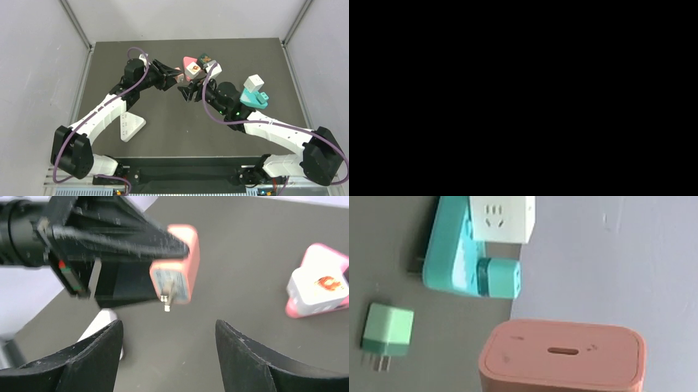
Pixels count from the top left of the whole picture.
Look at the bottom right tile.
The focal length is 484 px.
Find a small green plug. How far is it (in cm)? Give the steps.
Location: (387, 333)
Opposite edges: (363, 334), (408, 343)
Apparent span = √((408 - 363)² + (343 - 334)²) = 46 px
Real span ≈ 4.2 cm
Distance = focal length · real span / apparent span = 484 · 4.2 / 46 = 44.2 cm
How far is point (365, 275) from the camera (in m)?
0.422
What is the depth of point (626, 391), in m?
0.115
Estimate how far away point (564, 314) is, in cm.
79.8
